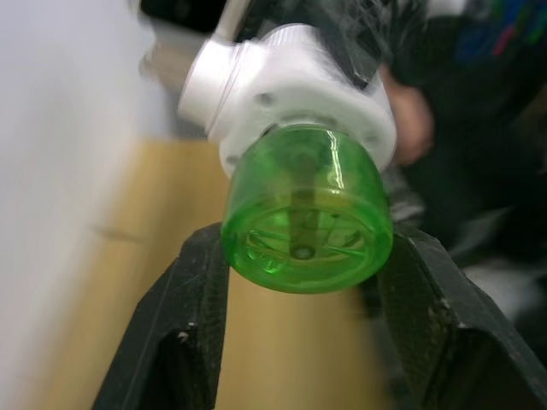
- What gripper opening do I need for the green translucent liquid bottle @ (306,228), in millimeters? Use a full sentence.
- The true width of the green translucent liquid bottle @ (306,228) is 37 mm.
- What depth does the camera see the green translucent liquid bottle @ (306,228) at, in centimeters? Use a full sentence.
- The green translucent liquid bottle @ (306,228) appears at a camera distance of 7.6 cm.
